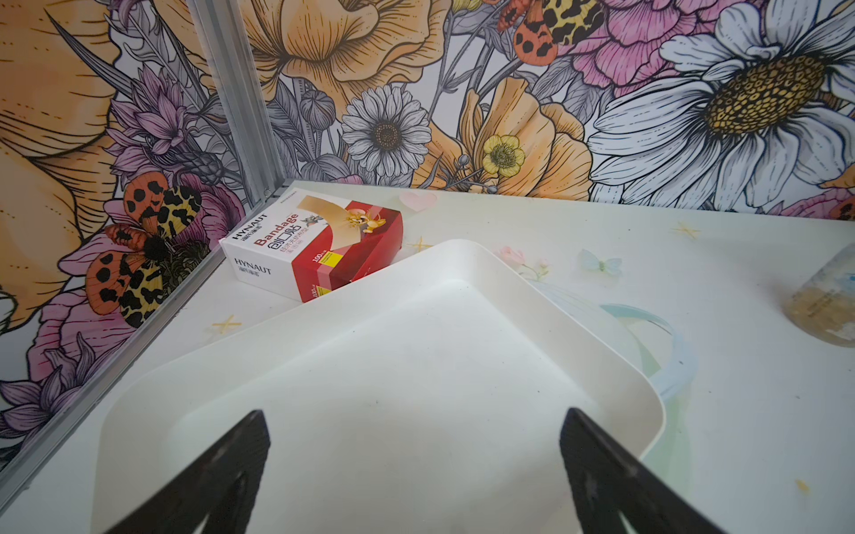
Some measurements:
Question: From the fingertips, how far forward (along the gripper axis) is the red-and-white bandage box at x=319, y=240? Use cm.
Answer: ~18 centimetres

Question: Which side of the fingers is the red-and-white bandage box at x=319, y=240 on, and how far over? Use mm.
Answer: Left by 88 millimetres

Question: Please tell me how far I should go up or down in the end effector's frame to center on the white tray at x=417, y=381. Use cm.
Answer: Down by 8 centimetres

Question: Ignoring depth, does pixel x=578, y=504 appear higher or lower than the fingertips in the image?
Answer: Lower

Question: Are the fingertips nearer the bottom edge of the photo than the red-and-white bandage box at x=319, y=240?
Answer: Yes

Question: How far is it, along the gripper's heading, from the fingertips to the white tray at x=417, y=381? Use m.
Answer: ~0.09 metres

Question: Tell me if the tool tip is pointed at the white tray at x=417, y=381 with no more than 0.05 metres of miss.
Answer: No

